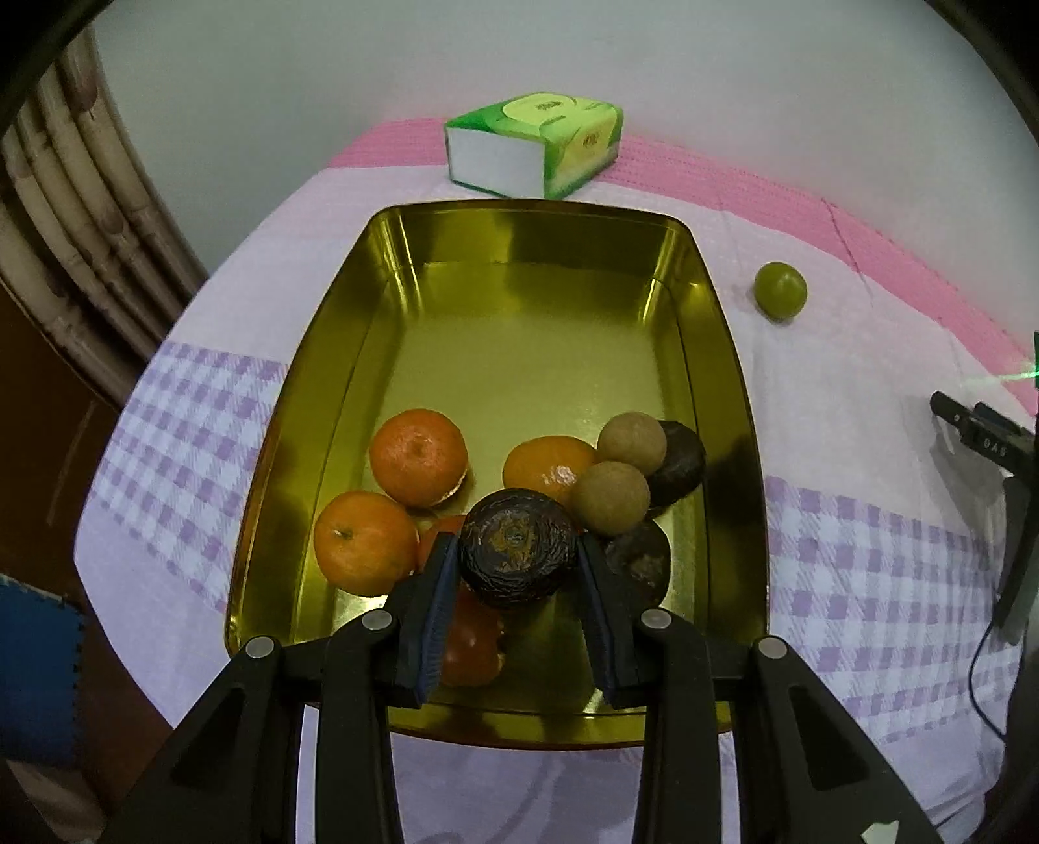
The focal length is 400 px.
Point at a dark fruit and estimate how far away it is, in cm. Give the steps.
Position in the image: (517, 540)
Edge pixels: (518, 489), (518, 606)
Apparent size = 606 - 489 = 117 px
True size ≈ 3.6 cm
Distance = focal length × true size / apparent size = 400 × 3.6 / 117 = 12.3 cm
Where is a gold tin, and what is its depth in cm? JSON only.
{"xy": [517, 317], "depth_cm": 20.9}
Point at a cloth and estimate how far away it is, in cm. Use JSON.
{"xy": [838, 441], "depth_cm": 17.5}
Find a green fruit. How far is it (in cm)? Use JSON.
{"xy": [780, 291], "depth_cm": 19.6}
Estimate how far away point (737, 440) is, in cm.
13.5
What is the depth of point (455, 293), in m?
0.217
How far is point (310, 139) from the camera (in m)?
0.417
